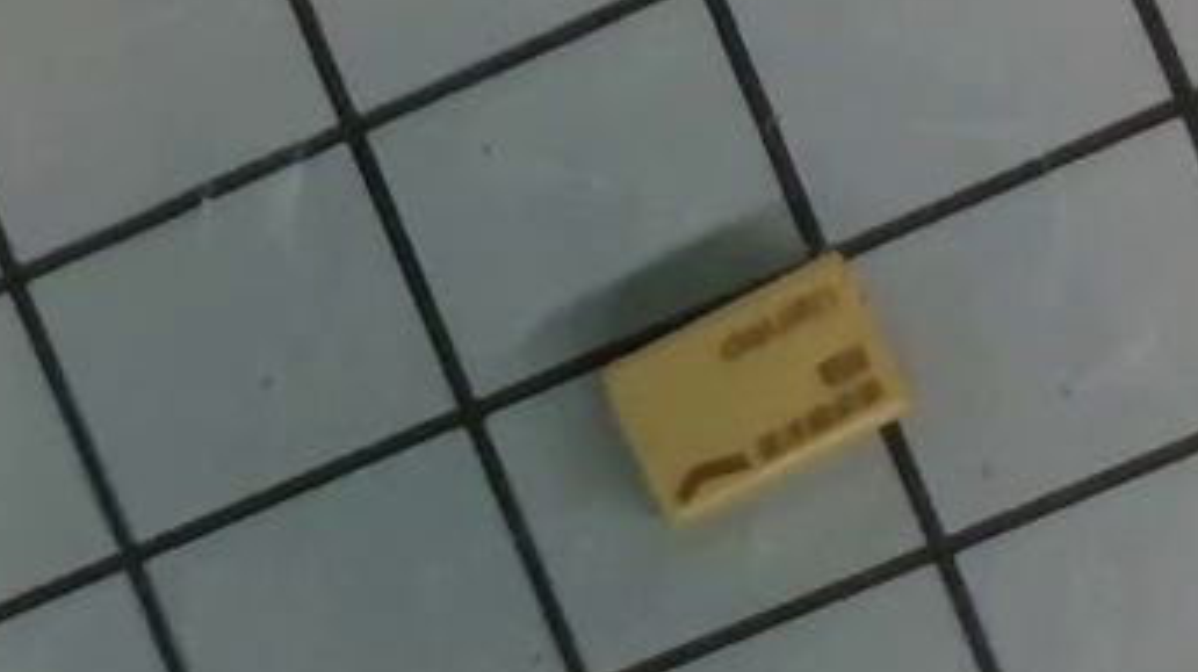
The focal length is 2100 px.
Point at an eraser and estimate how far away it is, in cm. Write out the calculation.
Pixel: (764, 384)
Opposite edges: (632, 455), (877, 329)
Apparent size = sqrt((877 - 632)**2 + (455 - 329)**2) = 276 px
Real size ~ 3.4 cm
Distance from the camera = focal length * real size / apparent size = 2100 * 3.4 / 276 = 25.9 cm
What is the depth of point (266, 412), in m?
0.284
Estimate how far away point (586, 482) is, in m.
0.281
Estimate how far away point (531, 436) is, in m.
0.281
